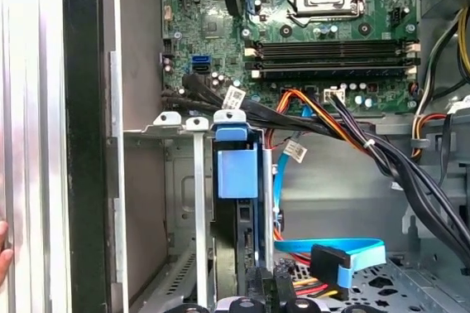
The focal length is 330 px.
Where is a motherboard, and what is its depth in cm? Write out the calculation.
Pixel: (266, 22)
Edges: (163, 32), (416, 32)
Size in the image = 416 - 163 = 253 px
Actual size ≈ 24.4 cm
Depth = focal length · actual size / size in the image = 330 · 24.4 / 253 = 31.8 cm
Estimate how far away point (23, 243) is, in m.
0.345
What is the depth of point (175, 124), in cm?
17.8
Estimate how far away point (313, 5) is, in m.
0.310
